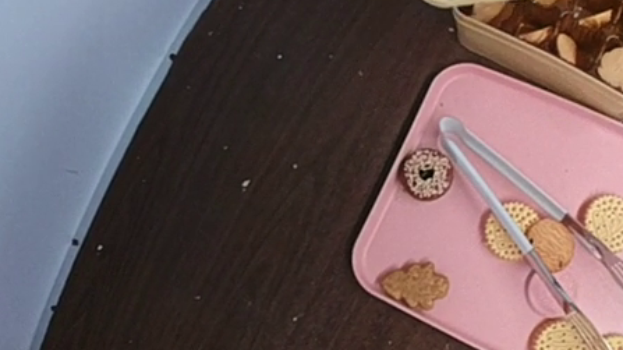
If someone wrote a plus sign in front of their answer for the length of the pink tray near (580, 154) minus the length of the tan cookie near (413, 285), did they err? no
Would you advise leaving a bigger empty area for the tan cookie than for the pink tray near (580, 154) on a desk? no
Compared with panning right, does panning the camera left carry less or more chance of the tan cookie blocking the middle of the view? less
